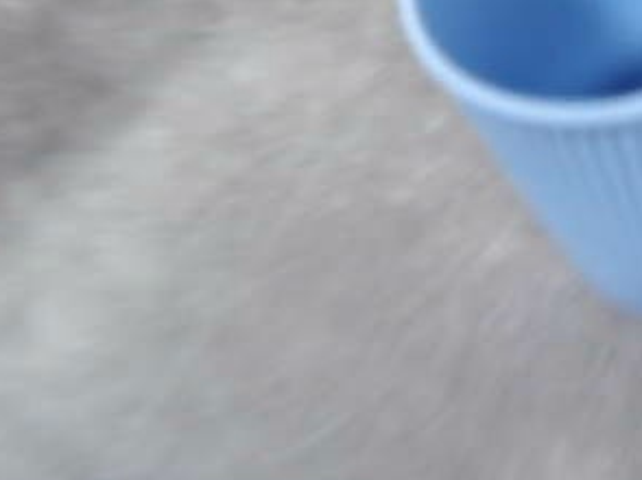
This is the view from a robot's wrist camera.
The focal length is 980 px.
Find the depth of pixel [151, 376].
Seen from the camera, pixel [151, 376] lies at a depth of 0.311 metres.
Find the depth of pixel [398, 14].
Seen from the camera, pixel [398, 14] lies at a depth of 0.347 metres.
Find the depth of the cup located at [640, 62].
Seen from the camera, the cup located at [640, 62] lies at a depth of 0.245 metres.
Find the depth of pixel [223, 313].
Seen from the camera, pixel [223, 313] lies at a depth of 0.312 metres.
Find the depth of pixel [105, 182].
Seen from the camera, pixel [105, 182] lies at a depth of 0.361 metres.
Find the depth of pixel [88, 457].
Seen from the camera, pixel [88, 457] lies at a depth of 0.304 metres.
